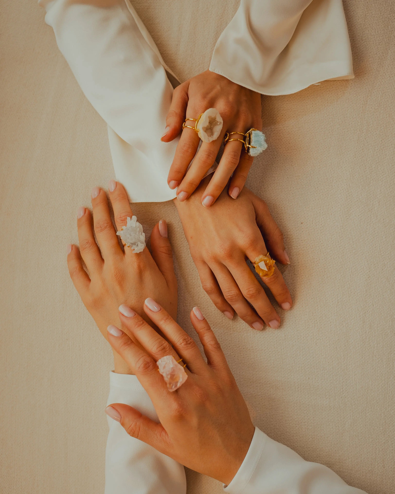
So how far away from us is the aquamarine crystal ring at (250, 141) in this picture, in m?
The camera is 0.470m from the aquamarine crystal ring at (250, 141).
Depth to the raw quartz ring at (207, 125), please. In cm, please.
44.5cm.
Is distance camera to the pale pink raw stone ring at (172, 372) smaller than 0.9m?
yes
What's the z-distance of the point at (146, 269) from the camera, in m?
It's about 0.492m away.
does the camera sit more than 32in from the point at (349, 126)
no
